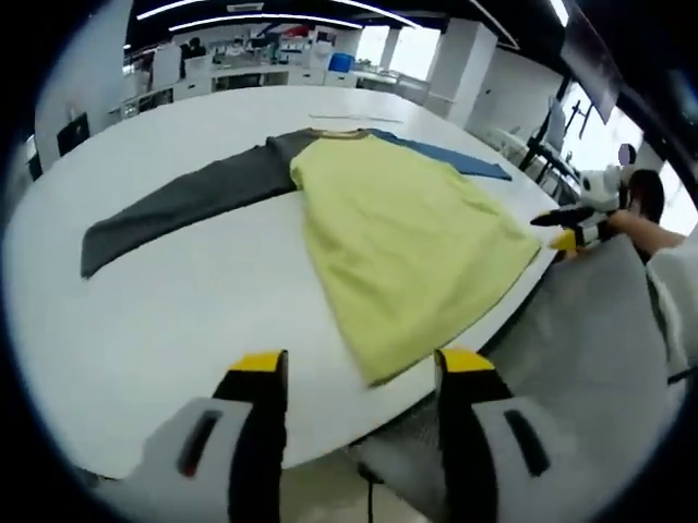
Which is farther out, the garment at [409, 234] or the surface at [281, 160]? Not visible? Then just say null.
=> the surface at [281, 160]
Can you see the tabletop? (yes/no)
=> yes
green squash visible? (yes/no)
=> no
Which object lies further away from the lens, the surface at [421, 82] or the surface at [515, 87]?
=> the surface at [515, 87]
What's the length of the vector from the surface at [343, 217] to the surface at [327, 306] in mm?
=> 105 mm
